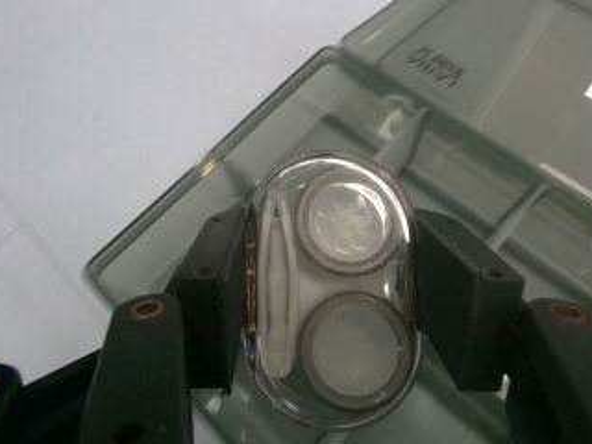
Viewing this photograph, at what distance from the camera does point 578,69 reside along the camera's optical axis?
0.649 feet

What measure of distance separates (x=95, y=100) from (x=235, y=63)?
7.9 cm

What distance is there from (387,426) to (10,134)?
23.3 cm

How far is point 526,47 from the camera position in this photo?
20.5cm

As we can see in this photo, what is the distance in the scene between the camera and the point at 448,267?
0.262 ft

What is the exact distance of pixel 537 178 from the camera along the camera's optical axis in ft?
0.447

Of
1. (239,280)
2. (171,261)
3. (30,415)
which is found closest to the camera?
(30,415)

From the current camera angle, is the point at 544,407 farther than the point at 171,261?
No

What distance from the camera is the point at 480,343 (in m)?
0.072

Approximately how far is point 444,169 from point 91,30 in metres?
0.214

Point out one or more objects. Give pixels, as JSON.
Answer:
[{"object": "smoky grey see-through box", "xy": [548, 139]}, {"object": "clear oval case", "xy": [350, 222]}]

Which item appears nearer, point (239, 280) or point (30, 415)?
point (30, 415)

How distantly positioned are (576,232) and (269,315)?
0.146 m

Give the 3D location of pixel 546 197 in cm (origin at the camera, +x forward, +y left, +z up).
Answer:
(13.8, -8.6, 0.9)

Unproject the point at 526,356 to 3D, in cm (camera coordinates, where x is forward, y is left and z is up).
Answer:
(6.5, -3.7, -2.2)

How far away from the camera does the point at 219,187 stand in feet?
0.552

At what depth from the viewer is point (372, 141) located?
0.190 m

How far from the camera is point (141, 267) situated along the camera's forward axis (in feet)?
0.548
